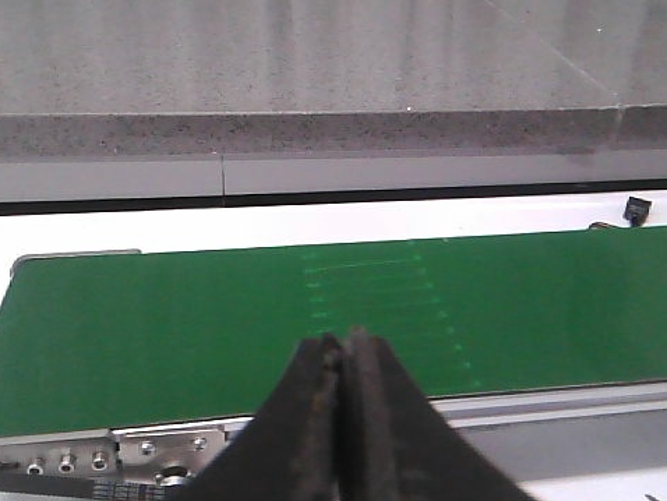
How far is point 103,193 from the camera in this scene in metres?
0.630

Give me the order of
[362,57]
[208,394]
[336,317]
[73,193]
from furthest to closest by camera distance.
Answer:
1. [362,57]
2. [73,193]
3. [336,317]
4. [208,394]

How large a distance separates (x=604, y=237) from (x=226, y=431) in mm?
309

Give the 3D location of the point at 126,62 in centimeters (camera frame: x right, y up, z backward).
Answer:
(-20.8, 18.9, -68.6)

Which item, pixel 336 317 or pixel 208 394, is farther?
pixel 336 317

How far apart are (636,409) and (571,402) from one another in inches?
1.70

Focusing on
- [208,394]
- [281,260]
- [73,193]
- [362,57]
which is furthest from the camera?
[362,57]

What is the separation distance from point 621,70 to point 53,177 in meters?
0.588

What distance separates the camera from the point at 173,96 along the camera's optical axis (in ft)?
2.023

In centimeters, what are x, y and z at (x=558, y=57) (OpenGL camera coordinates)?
(25.4, 21.7, -76.4)

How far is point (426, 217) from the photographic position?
64.7 cm

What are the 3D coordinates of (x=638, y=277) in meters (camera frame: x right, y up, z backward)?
(0.202, -0.017, -0.456)

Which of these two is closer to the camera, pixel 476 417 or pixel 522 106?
pixel 476 417

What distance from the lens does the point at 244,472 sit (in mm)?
76

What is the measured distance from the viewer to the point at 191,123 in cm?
59.2

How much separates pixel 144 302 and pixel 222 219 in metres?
0.220

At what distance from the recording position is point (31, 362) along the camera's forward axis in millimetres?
369

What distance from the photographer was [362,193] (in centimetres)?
67.1

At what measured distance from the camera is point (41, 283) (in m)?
0.426

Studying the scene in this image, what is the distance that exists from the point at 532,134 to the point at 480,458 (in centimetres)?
60.7

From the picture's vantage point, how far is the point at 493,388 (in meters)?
0.365

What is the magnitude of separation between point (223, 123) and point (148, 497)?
1.152 ft

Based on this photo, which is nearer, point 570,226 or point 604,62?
point 570,226
